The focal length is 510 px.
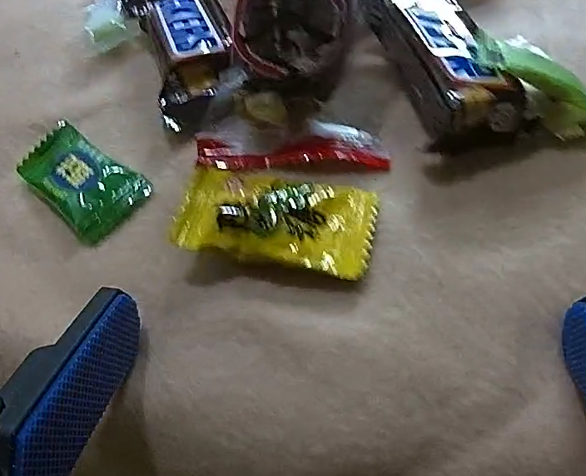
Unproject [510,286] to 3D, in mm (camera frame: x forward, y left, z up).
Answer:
(118, -53, -13)

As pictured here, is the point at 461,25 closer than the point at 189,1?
Yes

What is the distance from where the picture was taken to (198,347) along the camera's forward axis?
0.12 metres

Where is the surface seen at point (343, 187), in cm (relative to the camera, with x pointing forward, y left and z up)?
(14.1, -1.4, 1.4)

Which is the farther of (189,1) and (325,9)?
(189,1)

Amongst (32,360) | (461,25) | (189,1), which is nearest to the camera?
(32,360)

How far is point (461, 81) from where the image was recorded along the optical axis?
0.430 ft

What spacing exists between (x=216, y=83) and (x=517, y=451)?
133 millimetres

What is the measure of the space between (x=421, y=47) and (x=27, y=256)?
13.3 centimetres

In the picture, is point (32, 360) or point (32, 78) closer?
point (32, 360)

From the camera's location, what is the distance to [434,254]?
0.13 meters

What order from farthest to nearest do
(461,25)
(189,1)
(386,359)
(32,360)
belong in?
(189,1), (461,25), (386,359), (32,360)

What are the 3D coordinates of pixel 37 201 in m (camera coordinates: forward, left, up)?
(0.150, 0.082, 0.009)

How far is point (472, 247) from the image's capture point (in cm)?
12.6

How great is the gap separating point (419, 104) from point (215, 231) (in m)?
0.07

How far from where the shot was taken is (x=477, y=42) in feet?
0.46

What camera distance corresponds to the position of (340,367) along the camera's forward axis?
0.11 metres

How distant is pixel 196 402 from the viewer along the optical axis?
0.11 meters

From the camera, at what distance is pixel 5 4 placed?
0.24m

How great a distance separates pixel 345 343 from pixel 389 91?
0.283ft

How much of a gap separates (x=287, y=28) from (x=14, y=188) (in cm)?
10.4

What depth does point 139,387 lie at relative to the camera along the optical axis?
115 millimetres

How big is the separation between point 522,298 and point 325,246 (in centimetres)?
5.0
